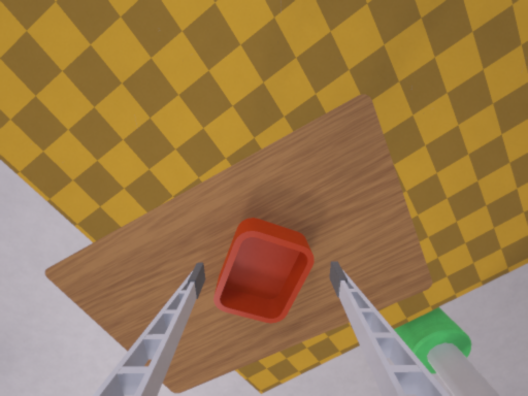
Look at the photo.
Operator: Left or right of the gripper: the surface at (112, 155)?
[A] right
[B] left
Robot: B
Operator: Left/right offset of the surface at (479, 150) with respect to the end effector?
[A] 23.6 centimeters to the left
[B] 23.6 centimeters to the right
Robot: B
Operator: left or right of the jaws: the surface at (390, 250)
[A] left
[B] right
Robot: B
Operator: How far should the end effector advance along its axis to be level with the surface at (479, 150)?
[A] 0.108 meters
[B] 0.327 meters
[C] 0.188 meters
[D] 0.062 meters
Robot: A
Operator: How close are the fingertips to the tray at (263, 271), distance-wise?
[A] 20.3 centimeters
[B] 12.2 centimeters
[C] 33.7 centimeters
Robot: B
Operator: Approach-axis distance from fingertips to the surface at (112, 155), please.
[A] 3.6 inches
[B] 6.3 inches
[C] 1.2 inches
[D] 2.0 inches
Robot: A
